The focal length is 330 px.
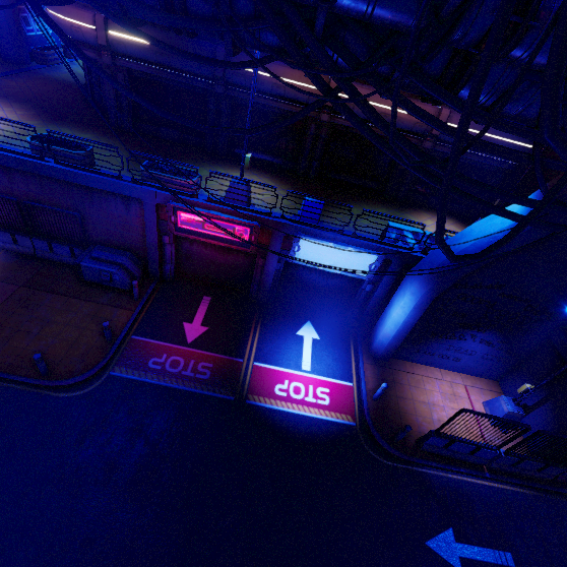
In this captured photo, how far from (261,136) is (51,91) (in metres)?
12.9

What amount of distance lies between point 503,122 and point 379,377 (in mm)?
10837

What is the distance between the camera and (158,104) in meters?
16.8

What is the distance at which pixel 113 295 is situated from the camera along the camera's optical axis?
14404 mm

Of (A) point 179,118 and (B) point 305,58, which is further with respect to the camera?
(A) point 179,118

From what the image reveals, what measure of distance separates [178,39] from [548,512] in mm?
23401

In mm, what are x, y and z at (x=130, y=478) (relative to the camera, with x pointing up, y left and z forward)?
(-5859, 4601, 9572)

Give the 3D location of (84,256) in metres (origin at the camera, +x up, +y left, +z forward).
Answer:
(1.16, 8.65, 14.11)

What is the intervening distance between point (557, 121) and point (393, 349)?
13124 mm

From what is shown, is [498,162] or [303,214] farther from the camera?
[498,162]

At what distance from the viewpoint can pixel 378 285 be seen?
14.8 metres

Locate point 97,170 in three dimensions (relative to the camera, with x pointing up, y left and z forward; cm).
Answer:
(448, 740, 1297)

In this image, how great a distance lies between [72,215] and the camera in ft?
46.7

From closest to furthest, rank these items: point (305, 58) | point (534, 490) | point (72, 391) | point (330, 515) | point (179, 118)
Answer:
1. point (305, 58)
2. point (179, 118)
3. point (330, 515)
4. point (72, 391)
5. point (534, 490)

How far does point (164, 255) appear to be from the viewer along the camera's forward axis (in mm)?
15468

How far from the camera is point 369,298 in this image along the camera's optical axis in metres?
15.5

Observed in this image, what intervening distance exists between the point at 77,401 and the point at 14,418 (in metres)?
1.72

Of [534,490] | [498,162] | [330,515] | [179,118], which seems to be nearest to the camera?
[179,118]

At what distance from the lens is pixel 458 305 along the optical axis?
12796 millimetres

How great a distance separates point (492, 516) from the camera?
11013mm

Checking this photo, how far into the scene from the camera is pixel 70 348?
12.1m

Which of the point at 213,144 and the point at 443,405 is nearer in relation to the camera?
the point at 443,405

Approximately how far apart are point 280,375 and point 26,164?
12.9 metres
